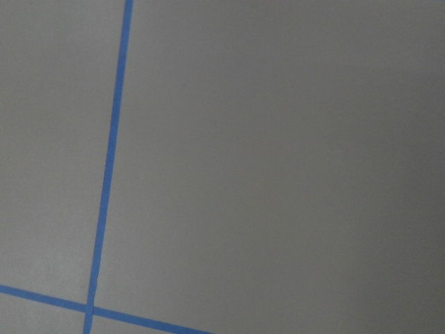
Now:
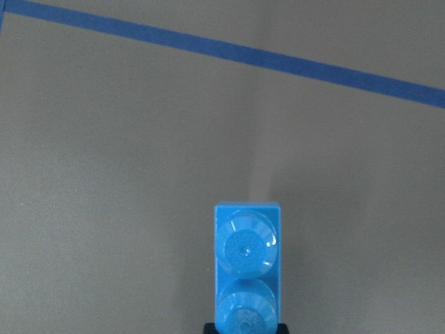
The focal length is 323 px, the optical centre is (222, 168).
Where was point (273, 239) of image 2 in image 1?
out of view
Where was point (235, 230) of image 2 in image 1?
out of view
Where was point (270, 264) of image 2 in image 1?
out of view
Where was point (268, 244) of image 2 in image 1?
out of view
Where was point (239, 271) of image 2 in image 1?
out of view
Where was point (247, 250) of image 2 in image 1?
out of view
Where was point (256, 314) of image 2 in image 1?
out of view
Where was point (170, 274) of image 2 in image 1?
out of view
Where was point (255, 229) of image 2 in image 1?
out of view
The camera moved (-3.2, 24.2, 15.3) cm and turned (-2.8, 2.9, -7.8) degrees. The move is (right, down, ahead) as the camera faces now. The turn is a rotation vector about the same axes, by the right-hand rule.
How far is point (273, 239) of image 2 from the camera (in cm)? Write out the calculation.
In image 1: out of view, so can't triangulate
Depth by eye: about 13.4 cm
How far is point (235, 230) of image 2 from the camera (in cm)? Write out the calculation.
In image 1: out of view, so can't triangulate
Depth by eye: about 13.3 cm
